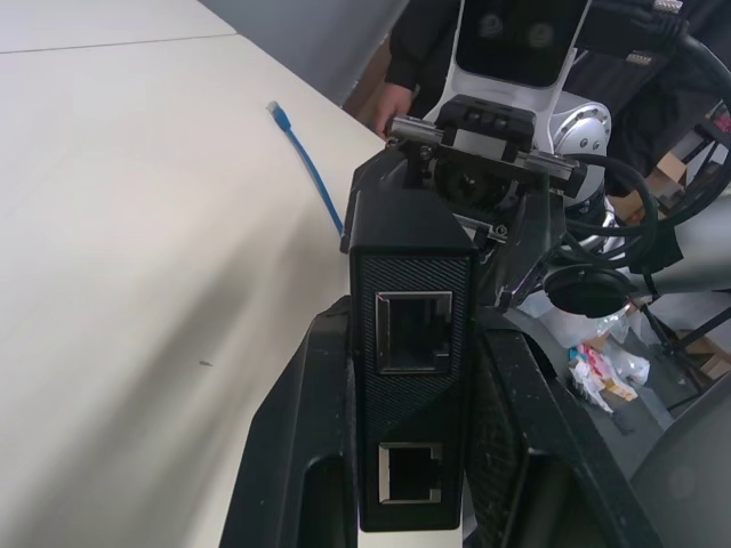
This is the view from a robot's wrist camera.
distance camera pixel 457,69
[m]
About 0.165 m.
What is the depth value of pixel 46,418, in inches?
Around 6.4 in.
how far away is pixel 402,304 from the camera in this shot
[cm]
Around 7.5 cm.
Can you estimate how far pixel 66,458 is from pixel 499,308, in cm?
Just about 15.8 cm.
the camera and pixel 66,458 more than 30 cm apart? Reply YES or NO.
NO.
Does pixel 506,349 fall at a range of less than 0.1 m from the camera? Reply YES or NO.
YES.
